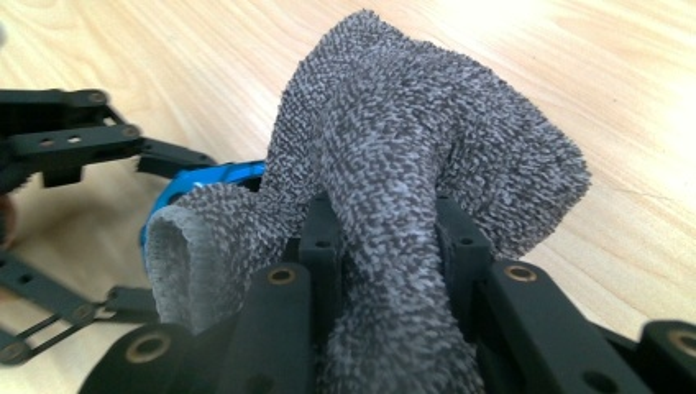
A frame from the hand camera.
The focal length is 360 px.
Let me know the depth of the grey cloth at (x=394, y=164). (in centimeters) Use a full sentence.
The grey cloth at (x=394, y=164) lies at roughly 7.9 centimeters from the camera.
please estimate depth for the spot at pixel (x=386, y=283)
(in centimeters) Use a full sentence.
From where the picture was taken, the spot at pixel (x=386, y=283) is about 6.6 centimeters away.
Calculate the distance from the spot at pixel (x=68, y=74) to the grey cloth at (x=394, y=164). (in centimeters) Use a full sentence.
The segment joining the spot at pixel (x=68, y=74) and the grey cloth at (x=394, y=164) has a length of 29.9 centimeters.
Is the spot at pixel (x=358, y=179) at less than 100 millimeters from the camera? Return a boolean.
True
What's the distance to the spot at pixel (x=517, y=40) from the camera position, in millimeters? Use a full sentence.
In this image, the depth of the spot at pixel (x=517, y=40) is roughly 227 millimeters.
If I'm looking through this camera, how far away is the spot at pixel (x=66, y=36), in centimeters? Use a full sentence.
The camera sees the spot at pixel (x=66, y=36) at a depth of 28.2 centimeters.
